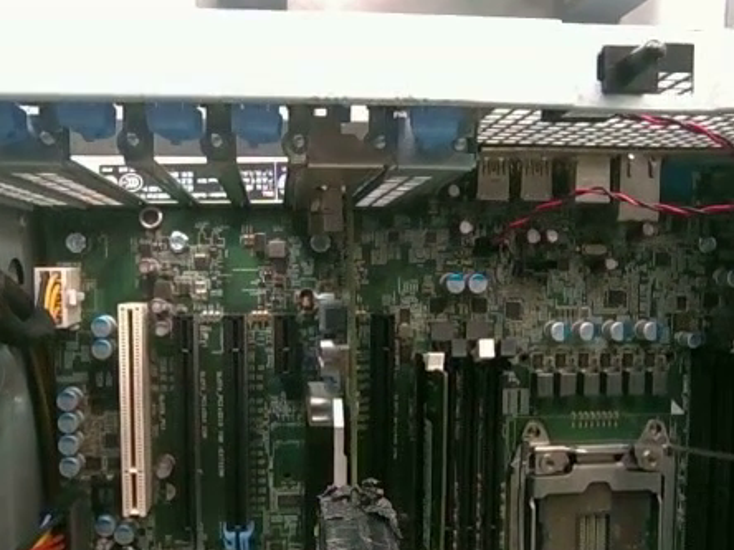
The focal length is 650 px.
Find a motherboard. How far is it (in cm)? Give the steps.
Location: (458, 350)
Endpoints: (57, 382), (690, 389)
Size in the image = sqrt((690 - 57)**2 + (389 - 382)**2) = 633 px
True size ~ 27.4 cm
Depth = focal length * true size / size in the image = 650 * 27.4 / 633 = 28.1 cm
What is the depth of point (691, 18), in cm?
29.5
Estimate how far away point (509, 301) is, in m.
0.279
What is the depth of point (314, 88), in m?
0.122
